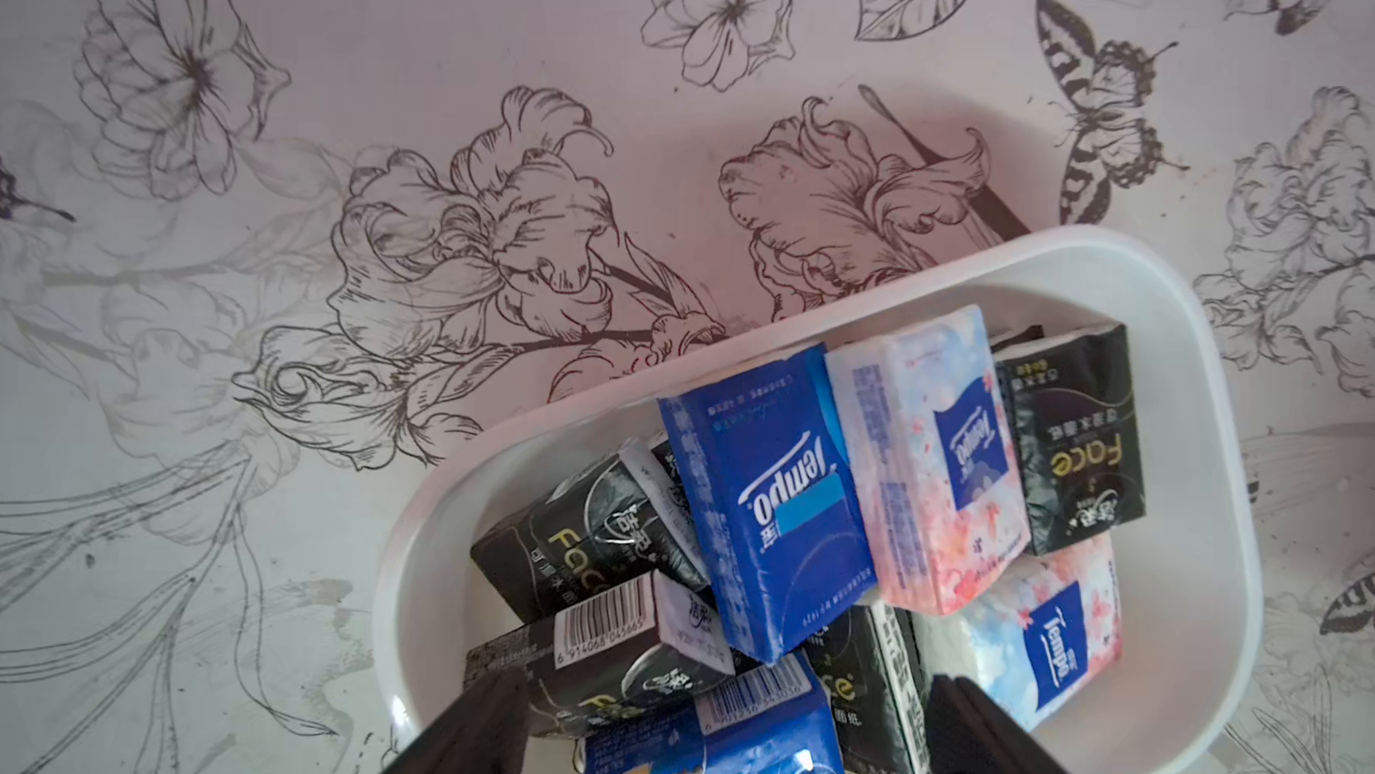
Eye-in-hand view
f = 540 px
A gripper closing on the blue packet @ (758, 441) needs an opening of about 4.7 centimeters.
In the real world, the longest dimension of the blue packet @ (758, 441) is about 6.9 centimeters.
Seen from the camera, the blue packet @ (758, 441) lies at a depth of 14.1 centimeters.
